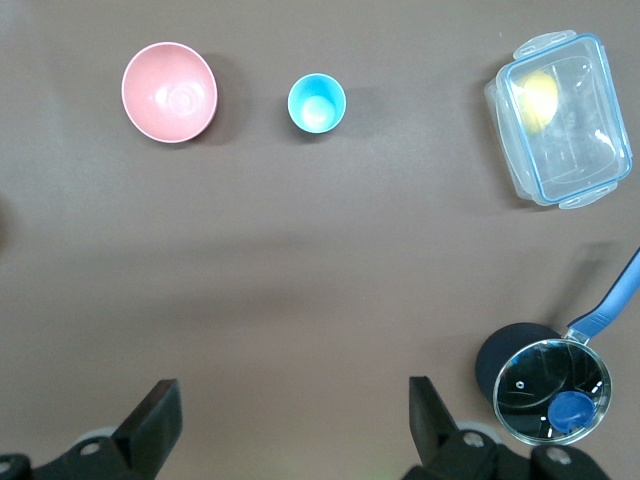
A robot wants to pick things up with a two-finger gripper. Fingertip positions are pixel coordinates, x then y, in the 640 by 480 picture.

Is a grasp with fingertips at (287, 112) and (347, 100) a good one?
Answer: Yes

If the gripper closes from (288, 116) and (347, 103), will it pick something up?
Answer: Yes

